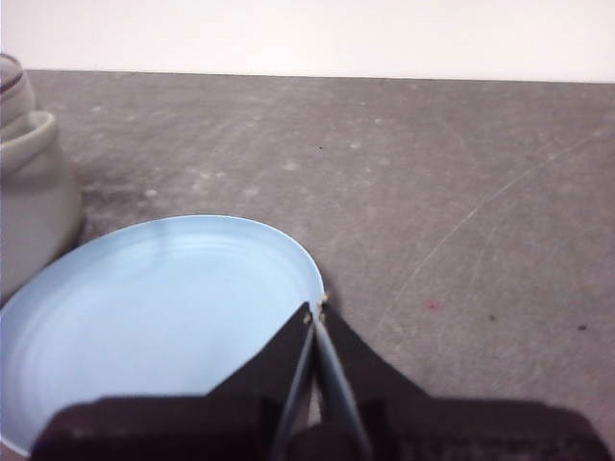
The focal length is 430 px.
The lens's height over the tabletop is 214 mm.
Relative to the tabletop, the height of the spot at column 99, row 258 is 18 mm.
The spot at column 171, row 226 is 22 mm above the tabletop.
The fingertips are 115 mm off the tabletop.
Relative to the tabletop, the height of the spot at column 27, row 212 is 70 mm.
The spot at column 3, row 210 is 81 mm above the tabletop.
